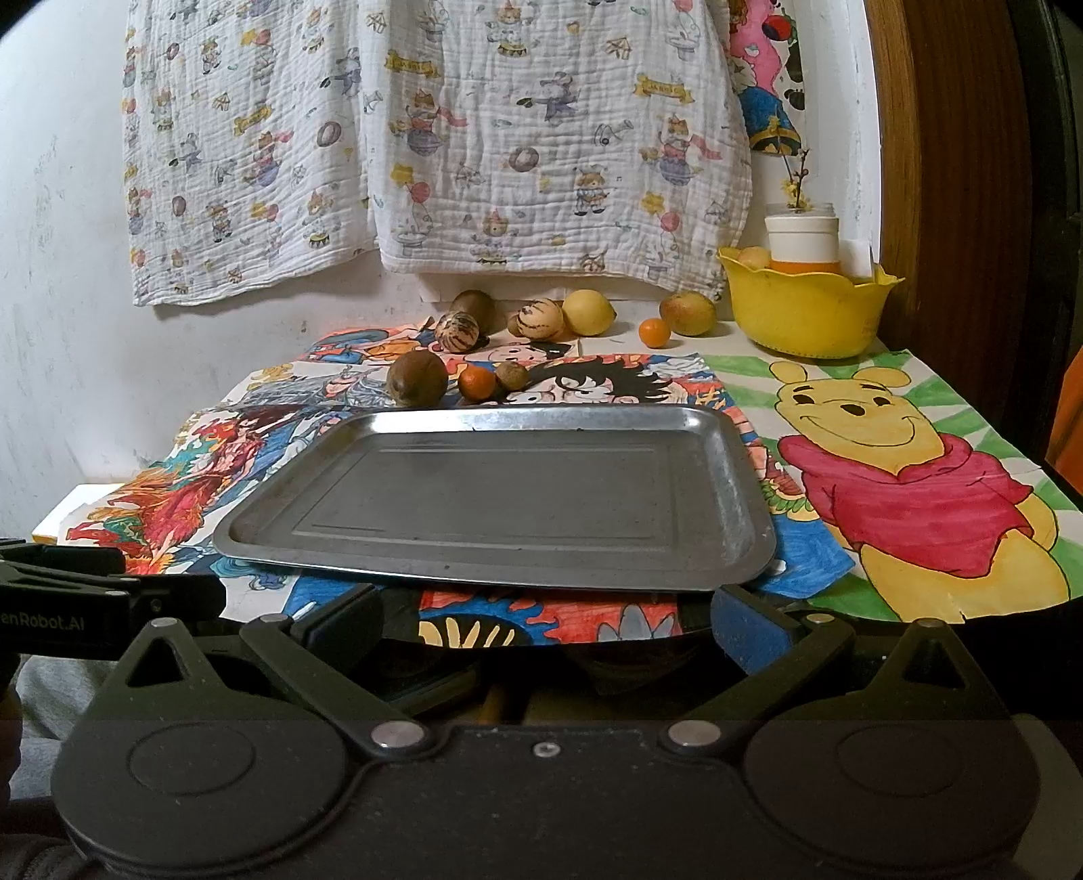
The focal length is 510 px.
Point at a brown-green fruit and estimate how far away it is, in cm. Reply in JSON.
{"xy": [417, 378], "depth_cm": 39.4}
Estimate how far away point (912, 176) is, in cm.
38.5
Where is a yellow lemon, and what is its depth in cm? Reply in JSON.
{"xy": [587, 312], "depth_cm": 57.6}
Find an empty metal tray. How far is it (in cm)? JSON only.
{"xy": [488, 569], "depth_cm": 22.0}
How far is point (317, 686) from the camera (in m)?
0.06
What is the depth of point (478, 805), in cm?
4.3
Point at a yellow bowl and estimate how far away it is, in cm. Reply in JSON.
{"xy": [806, 319], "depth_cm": 44.0}
